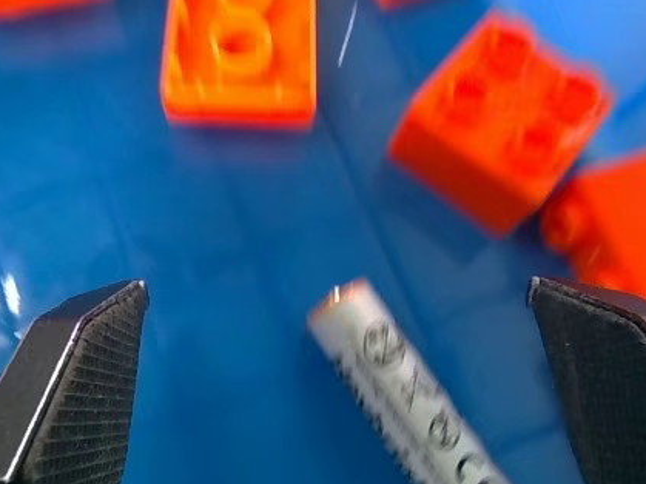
The z-distance from the camera to the spot at (116, 130) is 13.0 centimeters.
Measured from the camera, the spot at (68, 279) is 11.9 centimeters away.
From the lens, the spot at (87, 358) is about 7.0 centimeters away.
The camera sees the spot at (432, 187) at a depth of 13.7 centimeters.
The camera is separated from the spot at (319, 466) by 11.5 centimeters.
